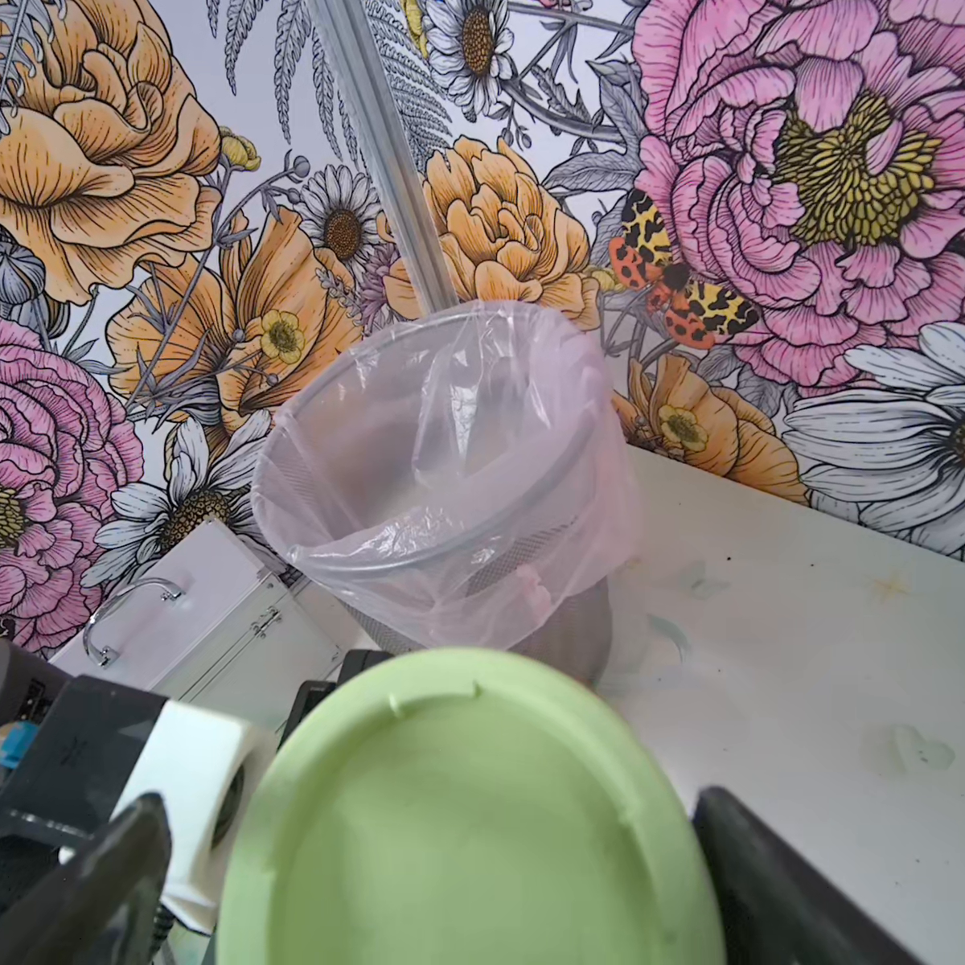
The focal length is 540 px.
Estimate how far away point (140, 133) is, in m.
0.513
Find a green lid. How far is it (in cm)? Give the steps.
Pixel: (467, 822)
Opposite edges: (249, 806), (682, 806)
Size in pixels = 682 - 249 = 433 px
Physical size ≈ 7.5 cm
Depth = focal length · physical size / size in pixels = 540 · 7.5 / 433 = 9.4 cm
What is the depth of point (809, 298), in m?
0.434
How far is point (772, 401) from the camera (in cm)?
51.5
